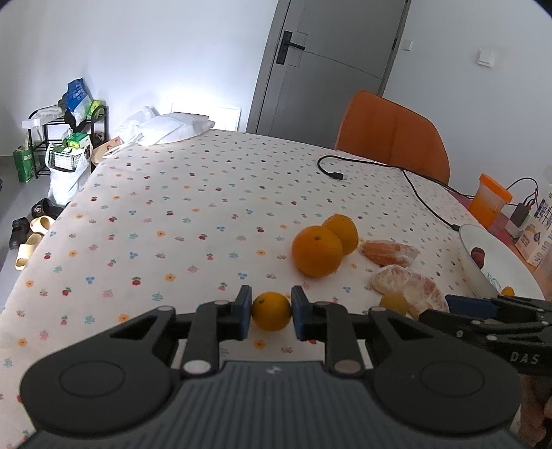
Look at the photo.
Query: Measure the orange cup @ (491, 197) to the small orange fruit @ (317, 250), straight line. (in centimeters)
Result: 53.1 cm
Query: How wide does the hand have to open to take the small orange fruit @ (317, 250) in centimeters?
Result: 4.2 cm
Query: Which lies at a shorter distance from the camera: the small orange fruit @ (317, 250) or the orange cup @ (491, 197)?
Result: the small orange fruit
